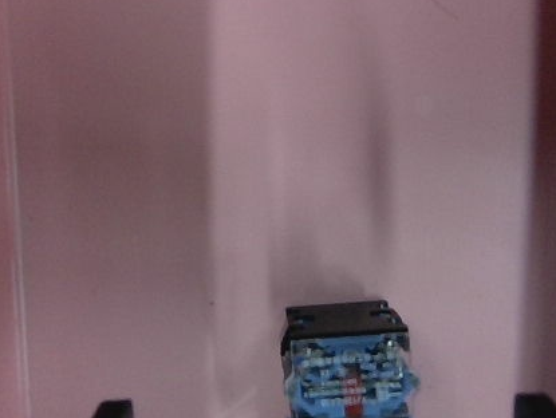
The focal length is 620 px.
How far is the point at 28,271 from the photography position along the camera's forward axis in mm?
184

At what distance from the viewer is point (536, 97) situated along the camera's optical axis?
182mm

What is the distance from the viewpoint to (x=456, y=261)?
0.19 metres

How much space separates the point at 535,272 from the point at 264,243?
0.08 m

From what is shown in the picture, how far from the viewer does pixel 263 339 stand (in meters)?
0.19

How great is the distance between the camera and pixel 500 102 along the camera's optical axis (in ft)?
0.60

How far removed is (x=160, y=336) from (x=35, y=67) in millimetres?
86

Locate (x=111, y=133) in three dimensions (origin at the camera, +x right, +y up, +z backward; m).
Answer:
(-0.048, 0.022, -0.177)

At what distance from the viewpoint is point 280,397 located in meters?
0.20

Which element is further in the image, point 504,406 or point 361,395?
point 504,406

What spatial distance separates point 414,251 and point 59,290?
0.349ft

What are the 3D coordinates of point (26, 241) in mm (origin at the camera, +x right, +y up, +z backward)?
(-74, -10, -182)

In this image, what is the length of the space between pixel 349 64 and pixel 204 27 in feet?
0.14

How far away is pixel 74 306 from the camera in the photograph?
0.19 m

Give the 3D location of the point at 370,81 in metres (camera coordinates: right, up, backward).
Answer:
(0.027, 0.037, -0.179)

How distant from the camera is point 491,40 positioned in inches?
7.06

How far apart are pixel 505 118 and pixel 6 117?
145 millimetres

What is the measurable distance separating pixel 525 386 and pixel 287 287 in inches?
3.24

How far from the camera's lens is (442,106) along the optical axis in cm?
18.1

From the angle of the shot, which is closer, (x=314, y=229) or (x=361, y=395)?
(x=361, y=395)
